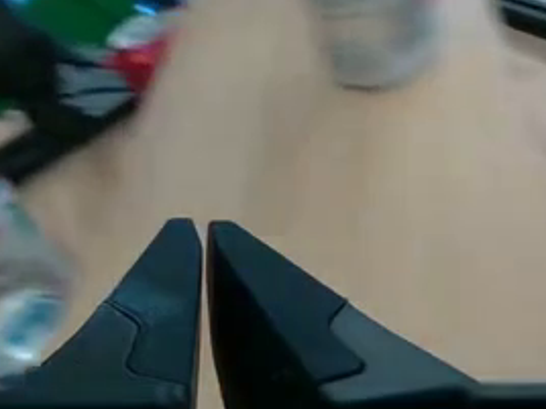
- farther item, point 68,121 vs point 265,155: point 68,121
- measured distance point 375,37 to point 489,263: 112 millimeters
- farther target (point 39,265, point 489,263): point 39,265
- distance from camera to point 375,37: 299 millimeters
